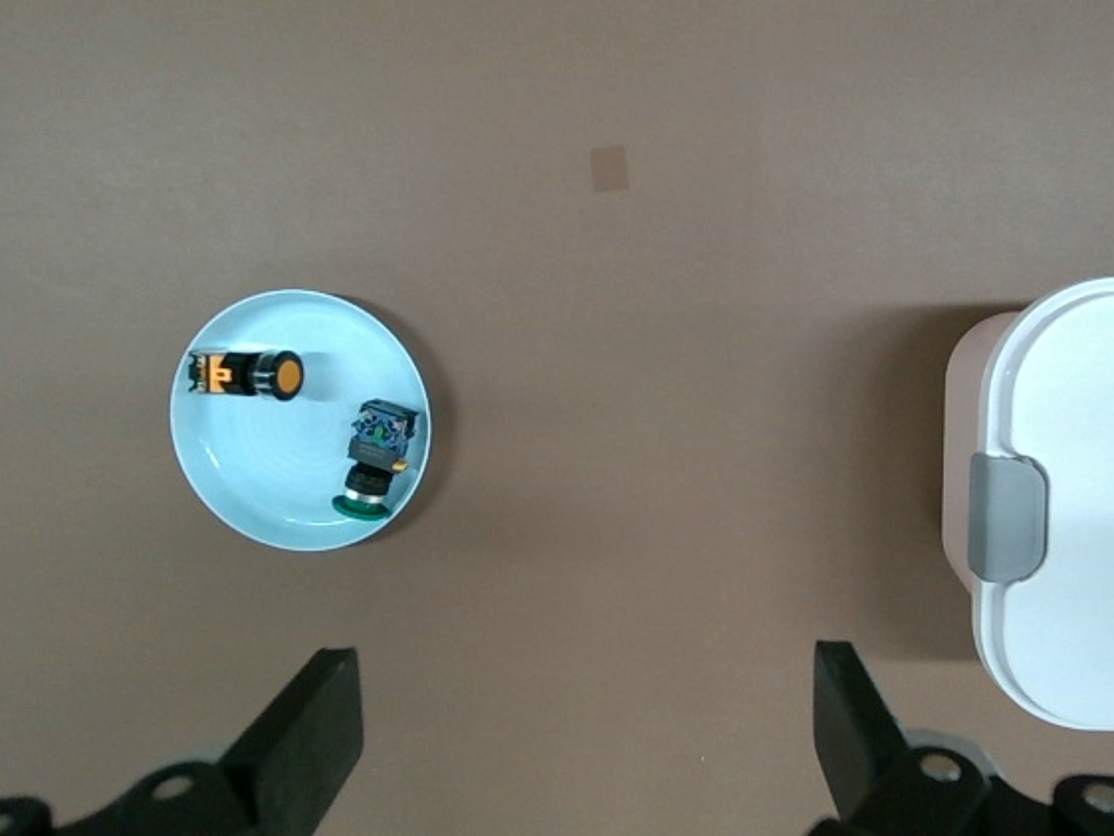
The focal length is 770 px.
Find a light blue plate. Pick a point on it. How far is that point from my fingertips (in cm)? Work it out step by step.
Where the fingertips would meet: pixel (592, 659), depth ≈ 16.4 cm
Light blue plate: pixel (266, 460), depth ≈ 55.2 cm
Forward = object depth − fingertip depth = 55.2 − 16.4 = 38.8 cm
Right of the fingertips ≈ -26.0 cm
Down from the fingertips ≈ 0.4 cm
Distance = √(forward² + right² + down²) = √(38.8² + (-26.0)² + 0.4²) = 46.7 cm
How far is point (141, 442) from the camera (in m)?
0.557
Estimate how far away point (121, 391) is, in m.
0.553
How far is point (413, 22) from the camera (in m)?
0.514
